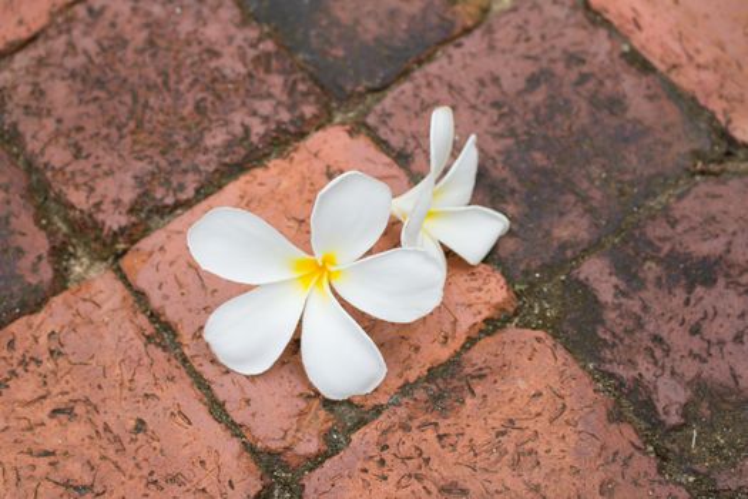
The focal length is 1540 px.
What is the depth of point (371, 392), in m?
0.497
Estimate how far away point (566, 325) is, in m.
0.514
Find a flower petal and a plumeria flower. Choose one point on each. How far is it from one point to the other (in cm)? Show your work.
Flower petal: at (241, 247), depth ≈ 47.1 cm
Plumeria flower: at (312, 285), depth ≈ 48.4 cm
Difference across the image ≈ 2.4 cm
Depth difference = 48.4 - 47.1 = 1.3 cm
Distance = √(difference across the image² + depth difference²) = √(2.4² + 1.3²) = 2.7 cm
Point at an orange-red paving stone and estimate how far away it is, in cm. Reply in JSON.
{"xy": [289, 210], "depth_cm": 52.8}
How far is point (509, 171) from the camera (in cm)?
54.0
